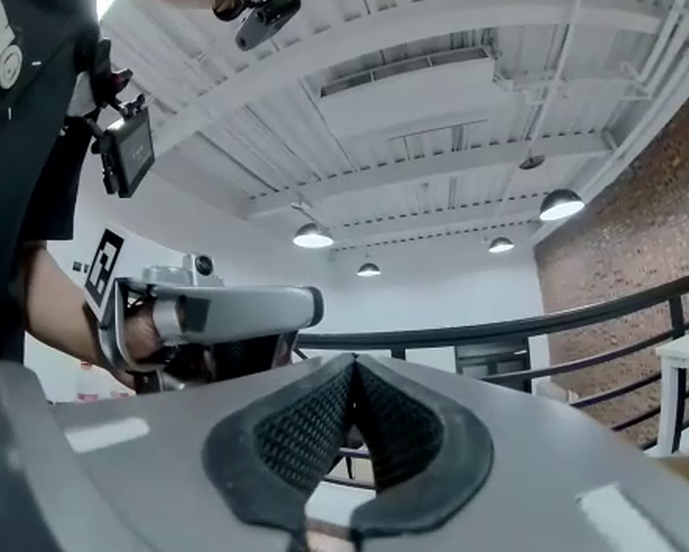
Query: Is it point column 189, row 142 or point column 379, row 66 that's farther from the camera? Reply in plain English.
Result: Of point column 189, row 142 and point column 379, row 66, the more remote from the camera is point column 189, row 142.
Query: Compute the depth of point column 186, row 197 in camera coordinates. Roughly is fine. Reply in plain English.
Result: Judging by eye, point column 186, row 197 is 10 feet from the camera.
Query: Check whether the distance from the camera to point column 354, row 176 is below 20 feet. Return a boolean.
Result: true
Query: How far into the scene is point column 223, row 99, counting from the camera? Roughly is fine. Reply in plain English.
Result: From the lens, point column 223, row 99 is about 5 feet away.
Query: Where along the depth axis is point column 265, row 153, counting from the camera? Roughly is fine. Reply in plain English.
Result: Measured from the camera, point column 265, row 153 is 9 feet away.
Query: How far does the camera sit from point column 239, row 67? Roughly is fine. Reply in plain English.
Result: The camera is separated from point column 239, row 67 by 5 feet.
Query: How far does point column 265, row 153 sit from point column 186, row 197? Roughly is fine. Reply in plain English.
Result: The real-world distance between point column 186, row 197 and point column 265, row 153 is approximately 5 feet.
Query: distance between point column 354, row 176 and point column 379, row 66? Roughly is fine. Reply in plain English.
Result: The segment joining point column 354, row 176 and point column 379, row 66 has a length of 5 feet.
